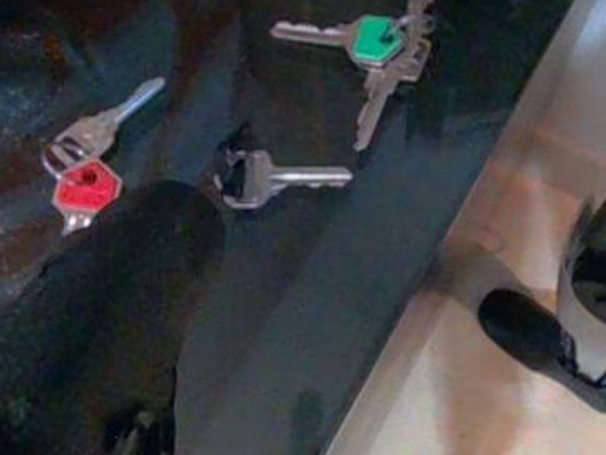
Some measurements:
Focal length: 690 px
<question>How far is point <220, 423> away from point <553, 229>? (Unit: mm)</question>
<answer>They're about 761 mm apart.</answer>
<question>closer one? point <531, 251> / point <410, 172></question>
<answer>Point <410, 172> is closer.</answer>
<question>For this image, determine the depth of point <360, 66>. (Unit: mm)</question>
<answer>The depth is 263 mm.</answer>
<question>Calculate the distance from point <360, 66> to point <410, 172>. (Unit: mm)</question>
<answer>Approximately 47 mm.</answer>
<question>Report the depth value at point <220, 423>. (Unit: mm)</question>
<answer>Point <220, 423> sits about 233 mm away.</answer>
